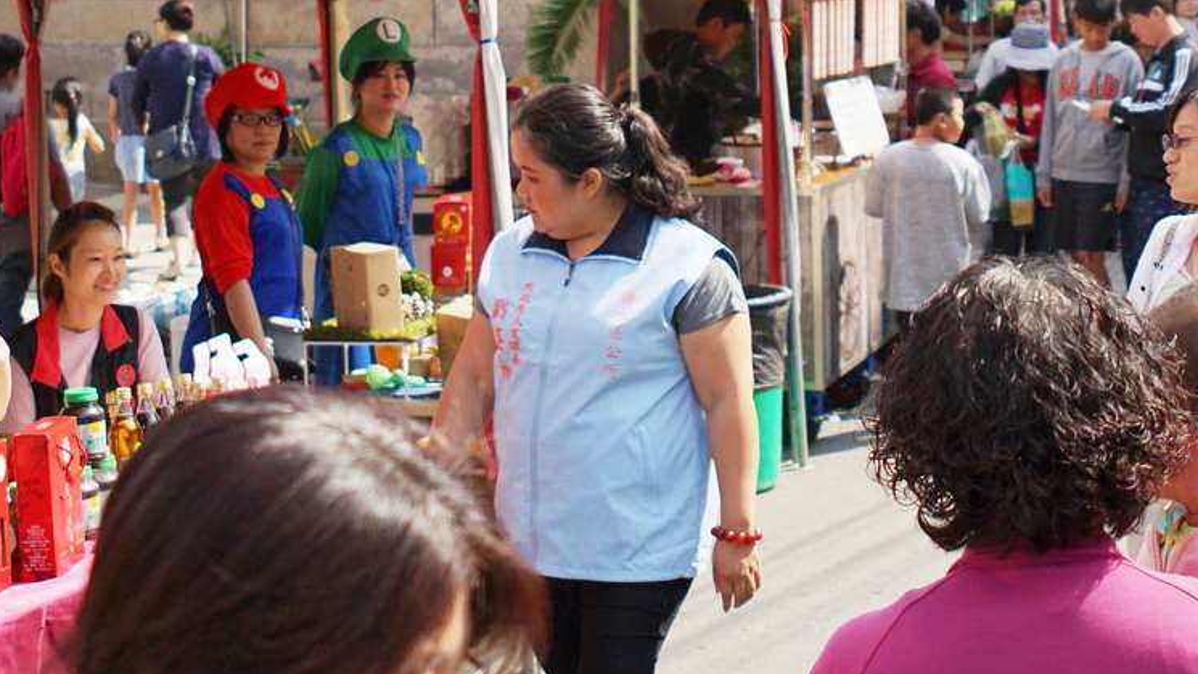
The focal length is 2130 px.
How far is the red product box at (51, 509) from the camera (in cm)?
466.4
